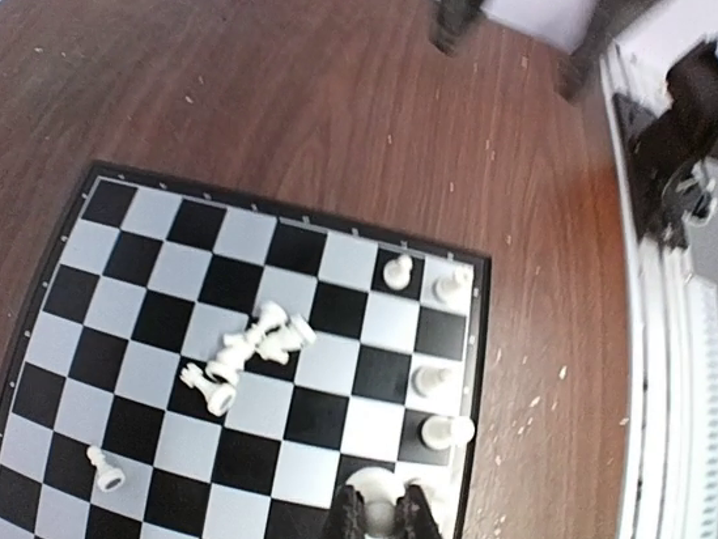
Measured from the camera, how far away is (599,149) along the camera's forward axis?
0.383 m

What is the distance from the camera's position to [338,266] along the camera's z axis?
264mm

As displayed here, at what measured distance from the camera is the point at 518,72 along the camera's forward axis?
1.320ft

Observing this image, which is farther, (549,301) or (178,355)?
(549,301)

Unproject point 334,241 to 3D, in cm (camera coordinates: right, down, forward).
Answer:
(-1.5, -1.7, 27.0)

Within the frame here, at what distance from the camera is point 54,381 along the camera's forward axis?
20.4 centimetres

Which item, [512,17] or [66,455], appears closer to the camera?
[66,455]

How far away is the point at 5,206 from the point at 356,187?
0.263 m

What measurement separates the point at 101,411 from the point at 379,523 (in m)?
0.190

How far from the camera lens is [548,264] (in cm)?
31.5

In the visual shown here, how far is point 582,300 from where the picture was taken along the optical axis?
310 mm

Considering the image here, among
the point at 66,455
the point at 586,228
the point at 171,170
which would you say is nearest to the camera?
the point at 66,455

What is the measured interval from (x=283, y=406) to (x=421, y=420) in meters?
0.078

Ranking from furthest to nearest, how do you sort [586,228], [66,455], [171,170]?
[586,228] > [171,170] > [66,455]

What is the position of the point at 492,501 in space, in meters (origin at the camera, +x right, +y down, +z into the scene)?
(0.082, 0.145, 0.240)

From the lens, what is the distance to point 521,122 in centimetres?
37.1

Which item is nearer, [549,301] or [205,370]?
[205,370]

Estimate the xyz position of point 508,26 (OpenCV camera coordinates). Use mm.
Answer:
(169, -281, 437)

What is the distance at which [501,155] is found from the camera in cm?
34.9

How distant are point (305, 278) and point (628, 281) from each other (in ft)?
0.882

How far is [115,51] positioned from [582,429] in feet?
1.596

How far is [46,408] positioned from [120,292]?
0.082 metres

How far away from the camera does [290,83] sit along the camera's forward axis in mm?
335
